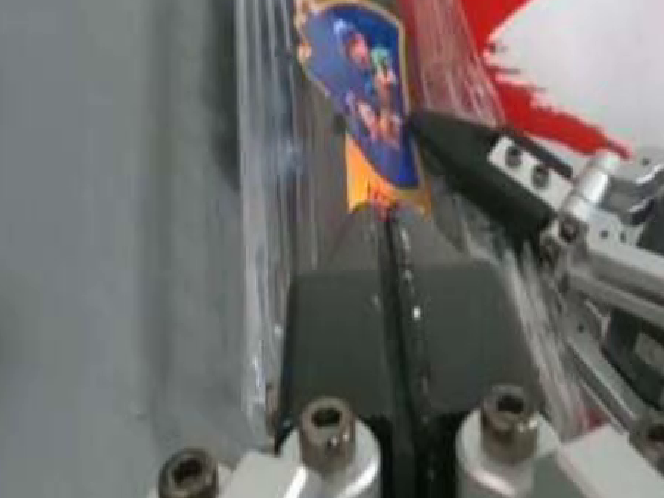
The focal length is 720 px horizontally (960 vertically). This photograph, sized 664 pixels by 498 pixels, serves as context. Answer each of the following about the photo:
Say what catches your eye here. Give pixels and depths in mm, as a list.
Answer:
- container (326, 39): 268 mm

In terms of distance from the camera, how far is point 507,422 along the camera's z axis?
0.287 feet

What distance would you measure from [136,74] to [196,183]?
3.1cm

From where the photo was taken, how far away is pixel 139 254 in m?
0.19

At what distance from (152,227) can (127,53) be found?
0.05 meters

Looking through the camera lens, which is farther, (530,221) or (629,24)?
(629,24)

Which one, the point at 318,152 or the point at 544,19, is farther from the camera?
the point at 544,19

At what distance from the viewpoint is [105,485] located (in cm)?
16.0

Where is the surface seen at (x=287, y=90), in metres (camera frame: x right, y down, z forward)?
(-0.016, -0.043, 0.259)

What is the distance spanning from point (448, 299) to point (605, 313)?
139mm

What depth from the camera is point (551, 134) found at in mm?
313

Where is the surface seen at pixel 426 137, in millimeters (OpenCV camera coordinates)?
(34, -30, 253)

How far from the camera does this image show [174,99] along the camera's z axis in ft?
0.75

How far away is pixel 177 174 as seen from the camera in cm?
21.5

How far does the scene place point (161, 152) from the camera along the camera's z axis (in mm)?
213

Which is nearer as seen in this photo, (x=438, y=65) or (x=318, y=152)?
(x=318, y=152)

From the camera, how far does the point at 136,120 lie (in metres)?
0.21

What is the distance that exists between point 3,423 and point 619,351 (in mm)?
181
